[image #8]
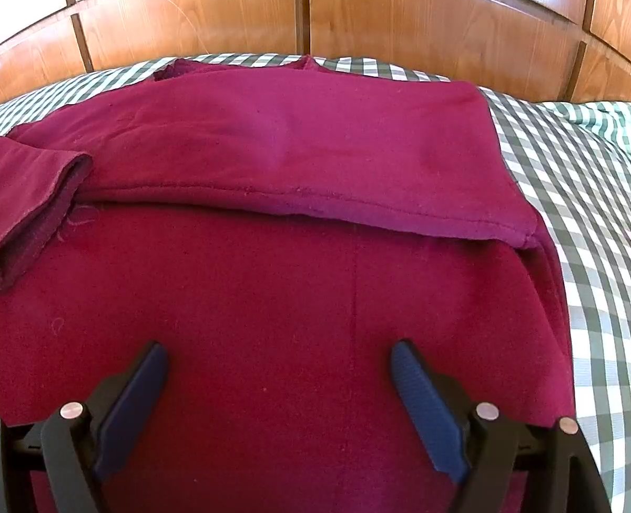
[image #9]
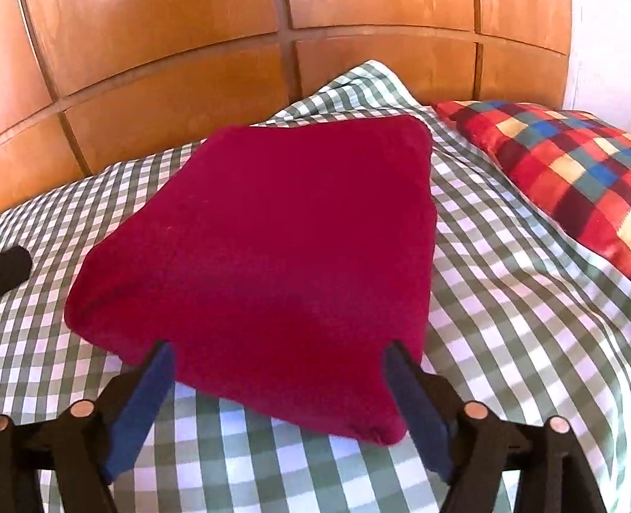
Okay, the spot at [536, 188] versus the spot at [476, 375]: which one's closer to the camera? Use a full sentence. Between the spot at [536, 188] and the spot at [476, 375], the one that comes first in depth is the spot at [476, 375].
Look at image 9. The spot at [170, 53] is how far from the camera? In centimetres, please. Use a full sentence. By my estimate, the spot at [170, 53] is 36.2 centimetres from the camera.
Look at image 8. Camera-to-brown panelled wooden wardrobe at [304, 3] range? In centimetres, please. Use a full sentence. The estimated depth of the brown panelled wooden wardrobe at [304, 3] from the camera is 32.7 centimetres.
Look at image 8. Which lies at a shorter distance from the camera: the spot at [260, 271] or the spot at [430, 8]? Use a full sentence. Of the spot at [260, 271] and the spot at [430, 8], the lower depth value goes to the spot at [260, 271].
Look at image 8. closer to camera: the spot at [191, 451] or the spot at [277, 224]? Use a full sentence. Comparing how far the spot at [191, 451] and the spot at [277, 224] are from the camera, the nearer is the spot at [191, 451].
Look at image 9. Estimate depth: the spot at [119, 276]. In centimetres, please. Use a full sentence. The camera sees the spot at [119, 276] at a depth of 16.6 centimetres.
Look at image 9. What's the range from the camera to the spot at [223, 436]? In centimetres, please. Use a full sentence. The z-distance from the camera to the spot at [223, 436] is 15.4 centimetres.
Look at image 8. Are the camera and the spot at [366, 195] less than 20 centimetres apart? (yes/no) yes
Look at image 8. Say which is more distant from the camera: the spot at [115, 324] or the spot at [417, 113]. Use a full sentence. Looking at the spot at [115, 324] and the spot at [417, 113], the one further back is the spot at [417, 113].
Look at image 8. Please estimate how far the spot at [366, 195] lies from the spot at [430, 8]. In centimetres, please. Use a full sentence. From the spot at [366, 195] to the spot at [430, 8] it is 36.0 centimetres.
